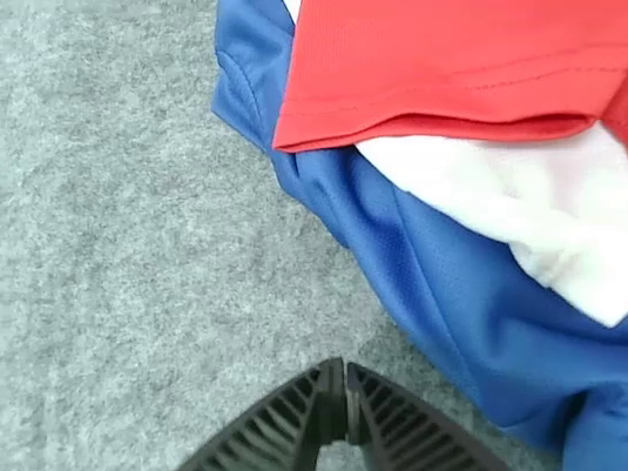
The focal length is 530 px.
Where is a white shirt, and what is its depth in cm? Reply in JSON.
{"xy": [552, 224], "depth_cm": 13.0}
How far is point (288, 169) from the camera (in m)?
0.180
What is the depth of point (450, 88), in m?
0.147
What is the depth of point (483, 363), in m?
0.141
